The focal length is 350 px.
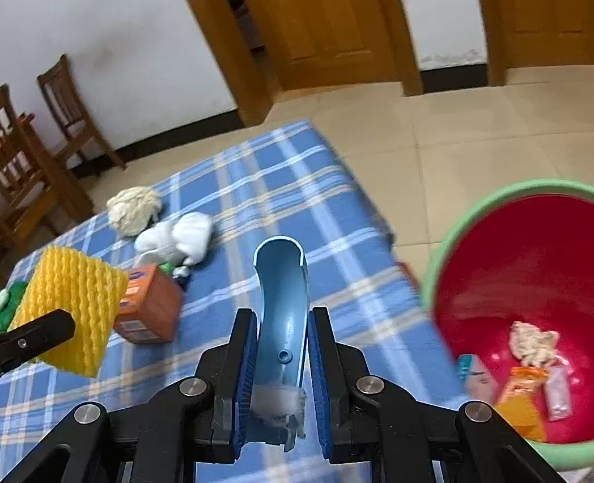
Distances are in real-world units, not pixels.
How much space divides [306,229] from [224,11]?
1.76 meters

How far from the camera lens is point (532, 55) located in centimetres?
138.7

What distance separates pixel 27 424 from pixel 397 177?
120.6cm

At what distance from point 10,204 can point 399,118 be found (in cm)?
173.4

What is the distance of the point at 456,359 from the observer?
0.37 m

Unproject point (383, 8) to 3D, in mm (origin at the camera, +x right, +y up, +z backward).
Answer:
(422, 1099, -1356)

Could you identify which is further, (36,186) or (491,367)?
(36,186)

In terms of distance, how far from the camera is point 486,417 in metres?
0.06

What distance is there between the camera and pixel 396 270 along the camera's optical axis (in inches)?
9.26

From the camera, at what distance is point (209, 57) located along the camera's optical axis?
5.273ft

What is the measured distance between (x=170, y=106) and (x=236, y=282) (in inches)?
75.74

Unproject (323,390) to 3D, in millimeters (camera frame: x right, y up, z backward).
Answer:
(6, -36, -78)

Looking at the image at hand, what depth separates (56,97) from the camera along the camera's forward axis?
70.23 inches

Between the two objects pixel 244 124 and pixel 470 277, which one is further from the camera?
pixel 244 124

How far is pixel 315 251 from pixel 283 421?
0.18 m

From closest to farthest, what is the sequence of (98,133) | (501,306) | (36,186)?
(501,306) < (36,186) < (98,133)

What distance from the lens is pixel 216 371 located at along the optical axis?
0.286 feet

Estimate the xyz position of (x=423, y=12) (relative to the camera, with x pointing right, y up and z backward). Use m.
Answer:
(0.575, 1.014, -1.243)

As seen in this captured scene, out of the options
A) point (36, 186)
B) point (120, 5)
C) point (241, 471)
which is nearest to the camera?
point (241, 471)

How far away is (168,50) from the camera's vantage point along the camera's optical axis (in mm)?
1591

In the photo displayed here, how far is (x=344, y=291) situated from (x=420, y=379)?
0.08 meters

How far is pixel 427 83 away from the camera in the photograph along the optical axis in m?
1.50

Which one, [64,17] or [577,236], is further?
[64,17]
